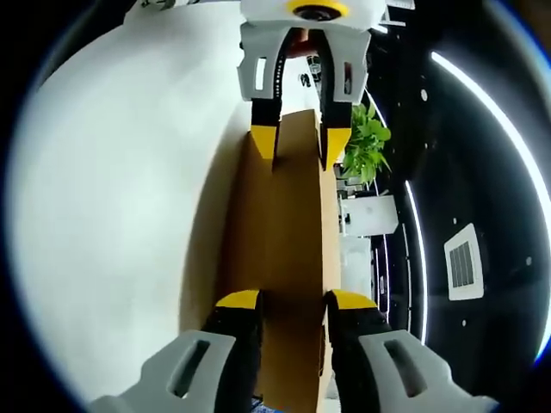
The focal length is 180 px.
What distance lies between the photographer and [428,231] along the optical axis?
3.041 meters

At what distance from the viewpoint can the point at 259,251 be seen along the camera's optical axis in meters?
0.135

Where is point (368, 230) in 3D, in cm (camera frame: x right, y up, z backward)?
(250.2, -63.4, -520.6)

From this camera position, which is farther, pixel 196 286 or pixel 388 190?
pixel 388 190

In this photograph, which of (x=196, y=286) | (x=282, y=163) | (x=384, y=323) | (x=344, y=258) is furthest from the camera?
(x=344, y=258)

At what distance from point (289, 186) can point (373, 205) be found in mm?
5593

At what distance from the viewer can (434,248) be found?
2.789 meters

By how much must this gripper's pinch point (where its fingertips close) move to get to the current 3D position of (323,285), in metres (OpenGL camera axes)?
(0.012, 0.006, 0.018)

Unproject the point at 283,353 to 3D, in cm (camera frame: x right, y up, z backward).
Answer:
(-0.3, -9.5, -9.2)

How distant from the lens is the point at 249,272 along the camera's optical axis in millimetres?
131

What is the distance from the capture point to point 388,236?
506.1cm

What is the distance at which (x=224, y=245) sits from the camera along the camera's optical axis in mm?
160

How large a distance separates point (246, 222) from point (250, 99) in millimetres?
105

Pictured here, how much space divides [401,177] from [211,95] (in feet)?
16.792

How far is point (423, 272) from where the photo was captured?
3103mm

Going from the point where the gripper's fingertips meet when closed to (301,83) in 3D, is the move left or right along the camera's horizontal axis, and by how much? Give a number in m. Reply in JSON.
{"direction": "right", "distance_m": 0.055}

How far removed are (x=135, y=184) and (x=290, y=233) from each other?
0.377 feet

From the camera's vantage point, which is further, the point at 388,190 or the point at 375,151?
the point at 388,190

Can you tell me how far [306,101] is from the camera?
2.523 ft

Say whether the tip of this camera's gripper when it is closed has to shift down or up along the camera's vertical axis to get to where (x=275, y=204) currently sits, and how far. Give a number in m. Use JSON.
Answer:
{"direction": "up", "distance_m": 0.060}

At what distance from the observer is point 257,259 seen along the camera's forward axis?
13.3 centimetres

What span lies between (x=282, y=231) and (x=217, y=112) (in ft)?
0.492

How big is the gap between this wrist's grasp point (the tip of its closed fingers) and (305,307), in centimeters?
2.5

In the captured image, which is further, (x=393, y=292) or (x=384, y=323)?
(x=393, y=292)

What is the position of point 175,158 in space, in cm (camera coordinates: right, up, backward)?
(-8.9, 4.0, -11.9)

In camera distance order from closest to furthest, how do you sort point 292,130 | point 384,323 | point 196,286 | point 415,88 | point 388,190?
point 384,323 < point 196,286 < point 292,130 < point 415,88 < point 388,190

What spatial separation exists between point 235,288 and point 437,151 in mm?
3786
